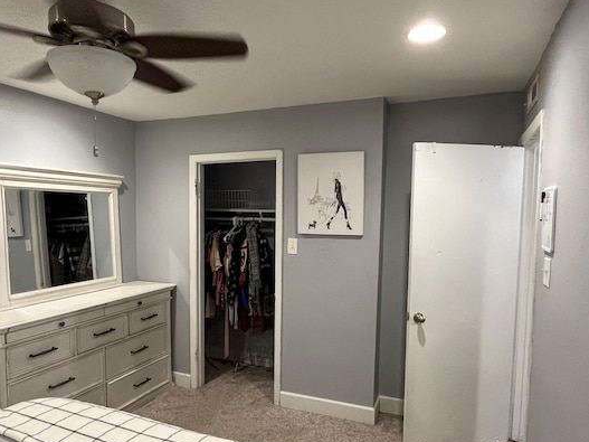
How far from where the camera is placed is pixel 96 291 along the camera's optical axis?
3.08 meters

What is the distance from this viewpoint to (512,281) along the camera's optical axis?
2470 millimetres

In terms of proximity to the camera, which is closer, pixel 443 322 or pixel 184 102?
pixel 443 322

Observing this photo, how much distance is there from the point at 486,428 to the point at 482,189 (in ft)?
4.93

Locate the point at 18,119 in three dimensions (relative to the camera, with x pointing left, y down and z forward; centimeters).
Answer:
(180, -66, 260)

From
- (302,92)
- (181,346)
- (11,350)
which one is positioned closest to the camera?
(11,350)

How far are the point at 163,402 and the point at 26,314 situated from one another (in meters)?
1.31

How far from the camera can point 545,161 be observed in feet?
5.94

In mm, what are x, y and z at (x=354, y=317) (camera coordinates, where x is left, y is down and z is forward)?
(-433, 694, 2874)

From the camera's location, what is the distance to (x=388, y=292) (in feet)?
9.89

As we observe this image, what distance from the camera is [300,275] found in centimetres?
303

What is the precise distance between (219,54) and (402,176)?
178cm

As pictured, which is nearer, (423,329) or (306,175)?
(423,329)

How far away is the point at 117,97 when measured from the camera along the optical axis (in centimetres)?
281

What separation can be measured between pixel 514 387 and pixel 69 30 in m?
2.94

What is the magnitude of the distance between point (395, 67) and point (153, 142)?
7.20 ft

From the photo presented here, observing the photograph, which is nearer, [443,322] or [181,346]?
[443,322]

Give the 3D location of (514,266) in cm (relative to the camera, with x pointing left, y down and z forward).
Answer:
(-134, 28, 246)

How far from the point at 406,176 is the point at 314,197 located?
685 millimetres

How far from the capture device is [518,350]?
2494 mm

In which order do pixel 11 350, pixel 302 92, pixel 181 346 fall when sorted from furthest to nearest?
pixel 181 346 → pixel 302 92 → pixel 11 350

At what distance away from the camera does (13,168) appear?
8.24 feet

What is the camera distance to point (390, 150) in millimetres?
3013
